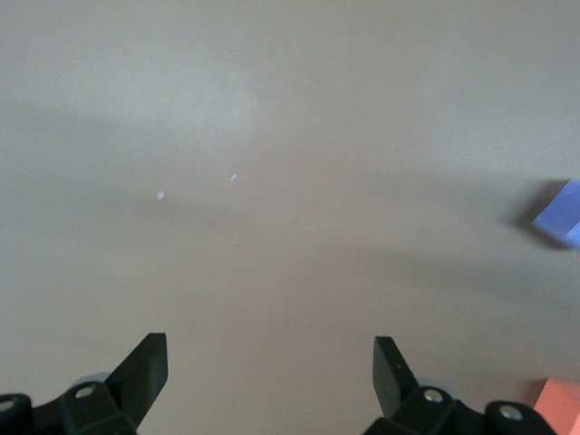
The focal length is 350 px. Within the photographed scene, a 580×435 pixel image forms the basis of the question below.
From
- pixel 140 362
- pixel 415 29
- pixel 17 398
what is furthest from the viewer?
pixel 415 29

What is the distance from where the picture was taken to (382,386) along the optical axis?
13.6cm

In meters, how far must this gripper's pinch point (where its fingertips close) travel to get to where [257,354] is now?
0.336

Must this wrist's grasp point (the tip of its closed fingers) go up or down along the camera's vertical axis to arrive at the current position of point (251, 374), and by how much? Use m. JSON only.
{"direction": "down", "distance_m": 0.149}

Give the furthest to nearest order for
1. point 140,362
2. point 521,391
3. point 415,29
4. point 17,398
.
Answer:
point 521,391 > point 415,29 > point 140,362 > point 17,398

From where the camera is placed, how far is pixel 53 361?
0.507 meters

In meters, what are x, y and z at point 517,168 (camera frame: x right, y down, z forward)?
(0.263, -0.062, 0.407)

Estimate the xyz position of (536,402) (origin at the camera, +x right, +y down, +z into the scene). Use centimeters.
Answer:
(31.6, 23.5, 45.2)

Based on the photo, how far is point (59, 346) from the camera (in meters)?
0.502

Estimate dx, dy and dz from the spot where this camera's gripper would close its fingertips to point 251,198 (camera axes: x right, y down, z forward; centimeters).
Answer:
(-4.1, -9.0, 27.6)

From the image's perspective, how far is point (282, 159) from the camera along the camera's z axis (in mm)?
429

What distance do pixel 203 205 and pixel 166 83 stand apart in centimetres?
15.4

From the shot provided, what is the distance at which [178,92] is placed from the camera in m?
0.425

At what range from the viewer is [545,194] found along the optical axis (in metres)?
0.410

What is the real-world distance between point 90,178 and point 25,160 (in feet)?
0.295

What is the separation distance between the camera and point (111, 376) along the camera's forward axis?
0.384 ft

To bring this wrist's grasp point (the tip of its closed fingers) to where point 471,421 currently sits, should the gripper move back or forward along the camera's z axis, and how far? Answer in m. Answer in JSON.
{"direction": "back", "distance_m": 0.063}

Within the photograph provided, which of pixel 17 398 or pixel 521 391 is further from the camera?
pixel 521 391

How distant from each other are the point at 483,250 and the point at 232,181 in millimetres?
320

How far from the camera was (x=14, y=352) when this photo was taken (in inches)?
20.11

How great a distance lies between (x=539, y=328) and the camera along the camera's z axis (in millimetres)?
437

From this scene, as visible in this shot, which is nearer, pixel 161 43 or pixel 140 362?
pixel 140 362

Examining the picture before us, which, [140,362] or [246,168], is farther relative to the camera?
[246,168]

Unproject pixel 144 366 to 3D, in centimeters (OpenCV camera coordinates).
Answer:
(-5.5, 5.3, 12.8)

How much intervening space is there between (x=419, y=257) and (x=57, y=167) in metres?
0.479

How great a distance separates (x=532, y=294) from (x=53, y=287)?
0.633 m

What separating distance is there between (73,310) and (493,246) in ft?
1.852
